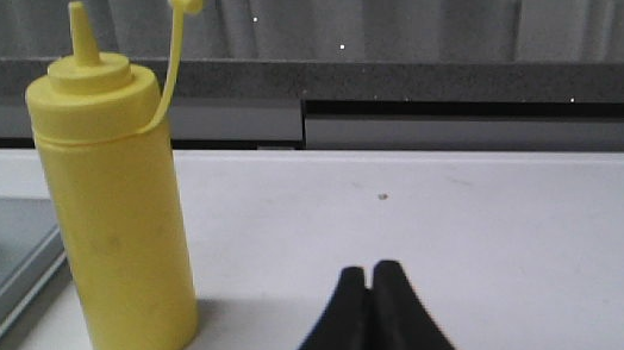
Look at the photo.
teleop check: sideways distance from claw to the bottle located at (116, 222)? 13.2 centimetres left, approximately.
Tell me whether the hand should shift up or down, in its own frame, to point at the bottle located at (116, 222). Go down.
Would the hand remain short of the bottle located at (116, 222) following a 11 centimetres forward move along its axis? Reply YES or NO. YES
